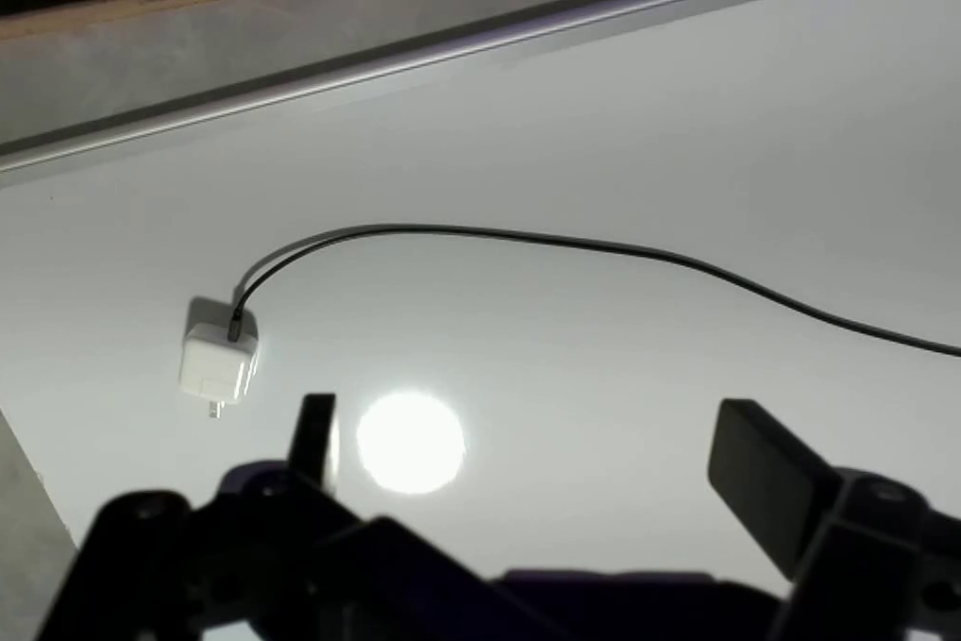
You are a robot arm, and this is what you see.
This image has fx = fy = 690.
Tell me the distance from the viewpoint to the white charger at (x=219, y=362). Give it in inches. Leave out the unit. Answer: 18.0
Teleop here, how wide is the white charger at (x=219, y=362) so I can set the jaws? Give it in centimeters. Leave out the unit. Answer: 4.6
